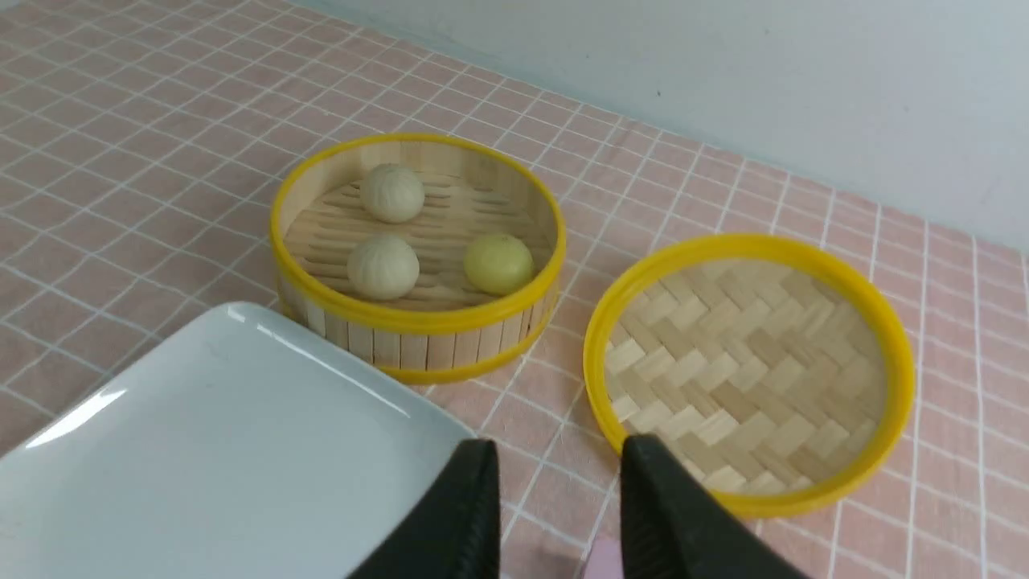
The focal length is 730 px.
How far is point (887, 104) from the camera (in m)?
0.68
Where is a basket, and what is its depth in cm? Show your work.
Position in the image: (437, 336)
Opposite edges: (276, 258), (563, 258)
Size in pixels = 563 - 276 = 287 px
Real size ≈ 21.2 cm
Depth = focal length · real size / size in pixels = 730 · 21.2 / 287 = 53.9 cm
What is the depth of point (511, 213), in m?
0.63
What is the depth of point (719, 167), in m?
0.80
